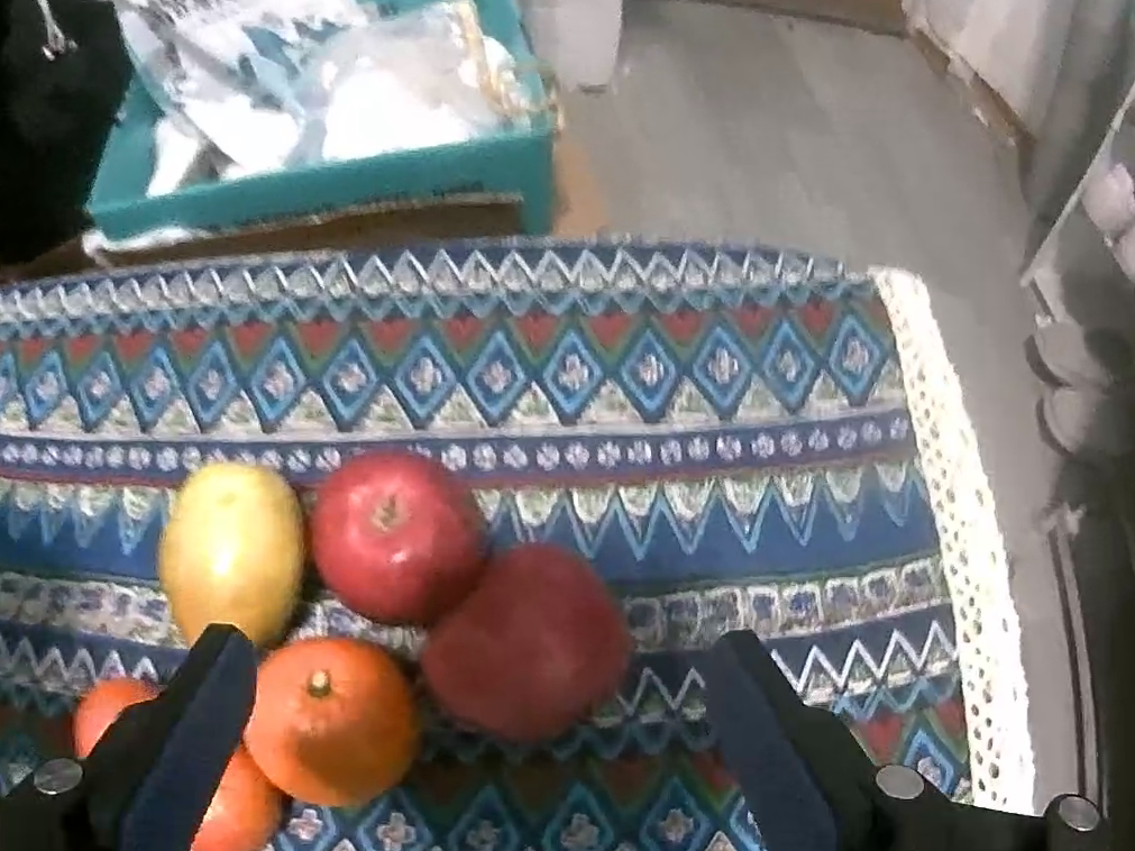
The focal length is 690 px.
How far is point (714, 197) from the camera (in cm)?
92.3
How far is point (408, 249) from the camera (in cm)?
34.2
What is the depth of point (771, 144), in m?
0.988
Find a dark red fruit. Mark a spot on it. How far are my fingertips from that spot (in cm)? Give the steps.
Where the fingertips would meet: at (485, 649), depth ~ 12.9 cm
Dark red fruit: at (527, 643), depth ~ 21.8 cm
Ahead = object depth - fingertip depth = 21.8 - 12.9 = 8.9 cm
Right of the fingertips ~ 1.4 cm
Down from the fingertips ~ 2.3 cm
Distance = sqrt(ahead**2 + right**2 + down**2) = sqrt(8.9**2 + 1.4**2 + 2.3**2) = 9.3 cm
